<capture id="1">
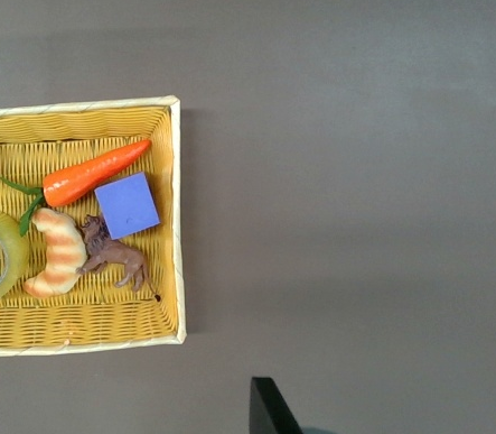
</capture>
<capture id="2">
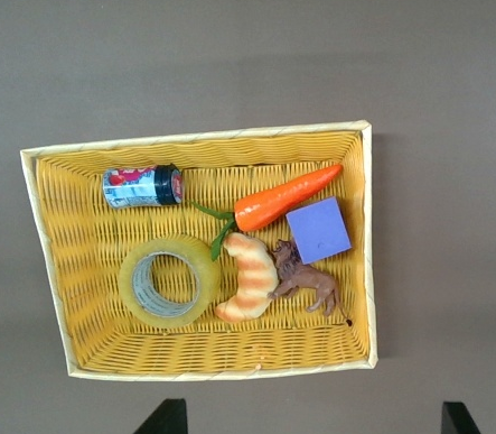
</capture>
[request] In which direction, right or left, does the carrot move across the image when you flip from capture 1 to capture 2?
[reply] right
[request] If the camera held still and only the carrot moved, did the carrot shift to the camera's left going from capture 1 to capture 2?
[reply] no
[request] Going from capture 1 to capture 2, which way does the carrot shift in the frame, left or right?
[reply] right
